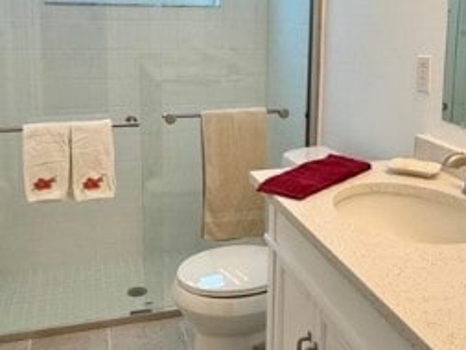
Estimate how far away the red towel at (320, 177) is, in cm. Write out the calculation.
Opposite edges: (265, 195), (362, 160)
True span ≈ 28.3 cm
Apparent span = √((362 − 265)² + (195 − 160)²) = 103 px
Focal length ≈ 550 px
Distance from the camera = focal length × true span / apparent span = 550 × 28.3 / 103 = 151.1 cm
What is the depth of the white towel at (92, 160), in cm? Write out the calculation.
Opposite edges: (91, 120), (95, 200)
True span ≈ 33.9 cm
Apparent span = √((95 − 91)² + (200 − 120)²) = 80 px
Distance from the camera = focal length × true span / apparent span = 550 × 33.9 / 80 = 233.1 cm
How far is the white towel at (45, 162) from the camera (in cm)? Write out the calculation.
Opposite edges: (44, 122), (48, 202)
True span ≈ 33.2 cm
Apparent span = √((48 − 44)² + (202 − 122)²) = 80 px
Distance from the camera = focal length × true span / apparent span = 550 × 33.2 / 80 = 228.2 cm
